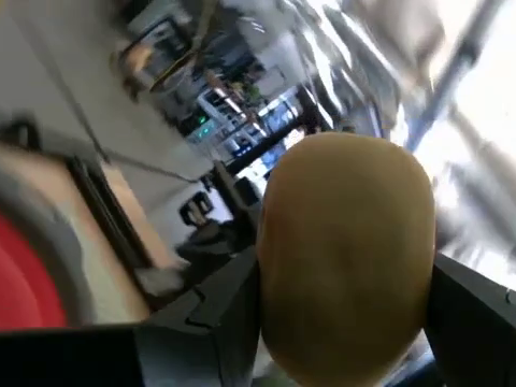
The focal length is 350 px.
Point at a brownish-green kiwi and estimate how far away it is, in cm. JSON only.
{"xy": [347, 216], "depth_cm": 8.4}
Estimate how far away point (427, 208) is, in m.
0.087
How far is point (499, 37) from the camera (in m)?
2.517
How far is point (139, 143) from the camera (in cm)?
337.0
